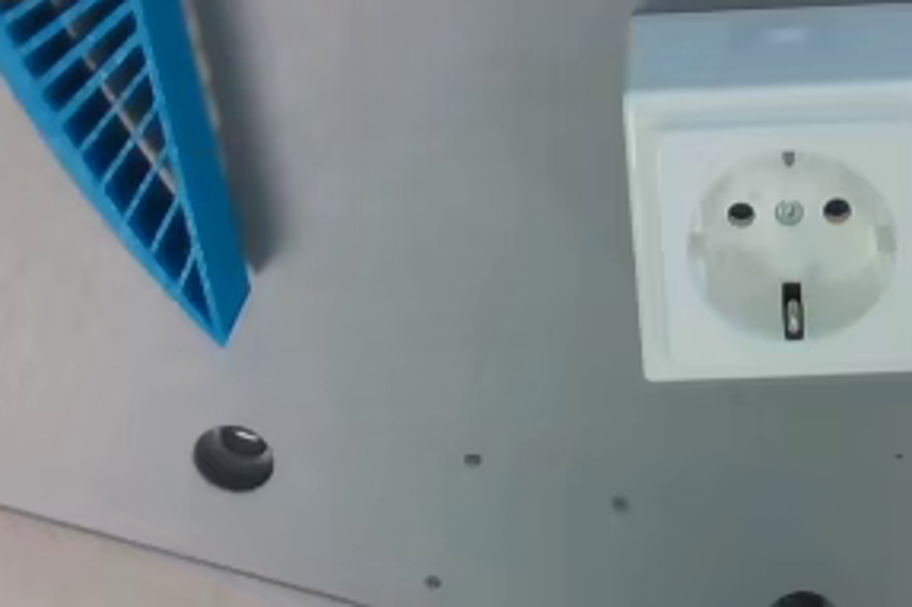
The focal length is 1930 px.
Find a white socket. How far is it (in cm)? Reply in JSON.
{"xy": [783, 131], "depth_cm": 35.7}
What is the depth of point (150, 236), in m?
0.391
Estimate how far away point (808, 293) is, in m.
0.386
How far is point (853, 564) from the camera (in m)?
0.459
